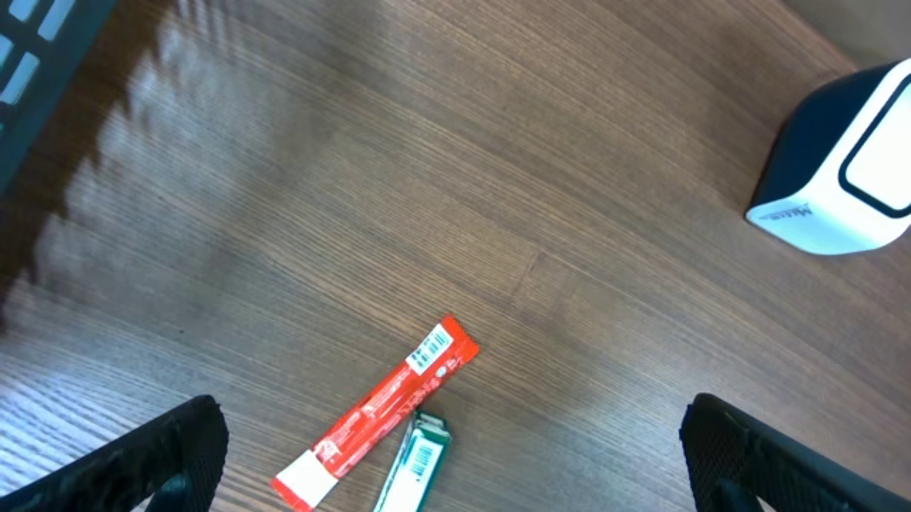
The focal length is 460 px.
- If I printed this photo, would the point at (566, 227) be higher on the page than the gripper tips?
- yes
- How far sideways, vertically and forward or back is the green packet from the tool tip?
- 19mm left / 153mm down / 132mm forward
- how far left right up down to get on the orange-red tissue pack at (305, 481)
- 97mm left / 189mm down
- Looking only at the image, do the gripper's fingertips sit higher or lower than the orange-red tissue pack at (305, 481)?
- higher
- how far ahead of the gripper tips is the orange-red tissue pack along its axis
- approximately 132mm
